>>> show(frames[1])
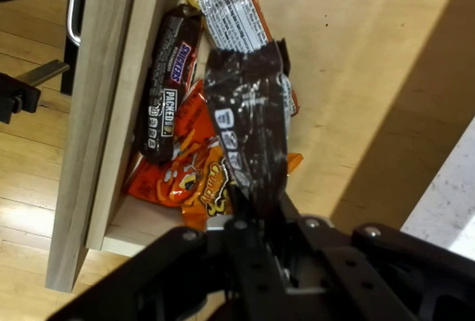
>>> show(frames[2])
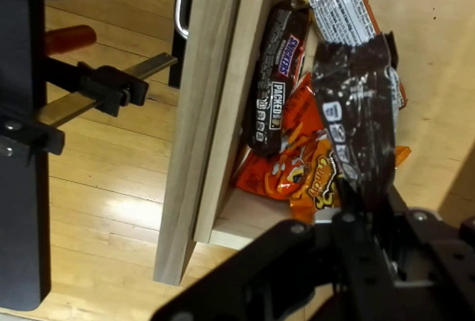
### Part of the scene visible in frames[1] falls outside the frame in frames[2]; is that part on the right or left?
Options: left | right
right

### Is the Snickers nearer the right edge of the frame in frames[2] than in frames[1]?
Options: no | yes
yes

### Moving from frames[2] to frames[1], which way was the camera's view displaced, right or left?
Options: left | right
right

